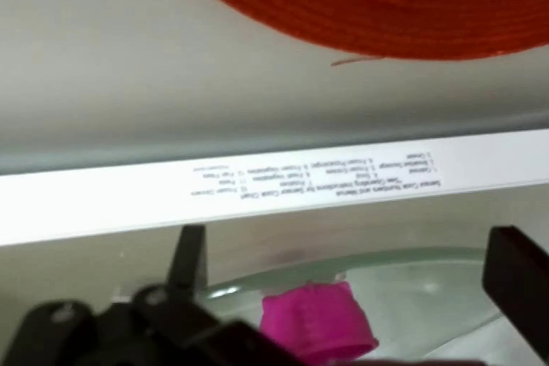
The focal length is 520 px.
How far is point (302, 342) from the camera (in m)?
0.24
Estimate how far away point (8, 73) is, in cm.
20.9
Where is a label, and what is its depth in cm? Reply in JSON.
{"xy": [381, 174], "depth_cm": 24.9}
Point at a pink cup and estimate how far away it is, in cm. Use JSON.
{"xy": [314, 318], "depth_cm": 24.6}
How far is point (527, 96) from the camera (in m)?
0.30
